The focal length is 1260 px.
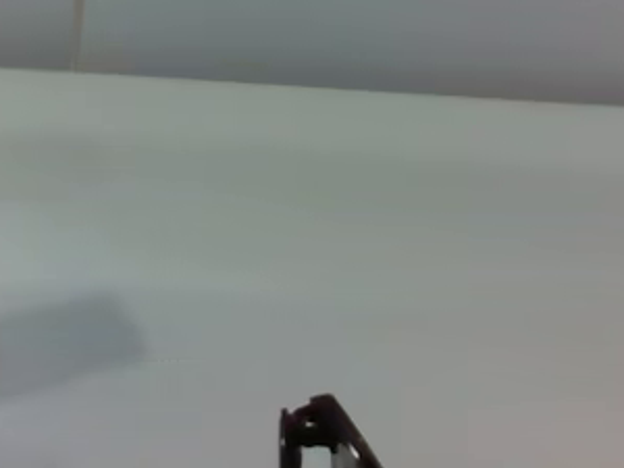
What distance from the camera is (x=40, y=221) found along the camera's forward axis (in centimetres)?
56.4

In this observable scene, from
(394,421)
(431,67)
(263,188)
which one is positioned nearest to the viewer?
(394,421)

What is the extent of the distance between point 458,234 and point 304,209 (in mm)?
75

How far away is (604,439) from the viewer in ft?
1.600

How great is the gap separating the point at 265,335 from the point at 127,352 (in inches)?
2.29

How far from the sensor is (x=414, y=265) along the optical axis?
0.583 meters

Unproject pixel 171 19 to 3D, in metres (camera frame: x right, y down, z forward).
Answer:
(-0.084, -0.129, 0.745)

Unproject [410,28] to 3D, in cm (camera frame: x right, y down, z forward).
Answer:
(6.1, -12.8, 78.2)

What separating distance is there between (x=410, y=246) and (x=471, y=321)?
2.54 inches

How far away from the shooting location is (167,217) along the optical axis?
0.586m

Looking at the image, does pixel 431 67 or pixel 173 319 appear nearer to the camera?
pixel 173 319

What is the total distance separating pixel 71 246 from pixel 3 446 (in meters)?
0.139

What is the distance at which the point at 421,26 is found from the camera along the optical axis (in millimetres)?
782

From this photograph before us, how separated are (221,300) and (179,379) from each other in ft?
0.203

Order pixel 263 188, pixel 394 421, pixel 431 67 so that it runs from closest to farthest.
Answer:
pixel 394 421, pixel 263 188, pixel 431 67

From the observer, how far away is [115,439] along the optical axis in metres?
0.438

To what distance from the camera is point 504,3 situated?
785 millimetres

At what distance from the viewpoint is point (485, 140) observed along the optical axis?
742 millimetres

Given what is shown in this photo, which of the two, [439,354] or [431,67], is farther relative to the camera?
[431,67]

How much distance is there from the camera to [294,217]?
0.607m

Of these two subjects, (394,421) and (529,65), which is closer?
(394,421)

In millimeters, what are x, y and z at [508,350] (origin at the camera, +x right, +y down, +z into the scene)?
(80, 48, 532)

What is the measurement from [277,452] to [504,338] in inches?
5.31
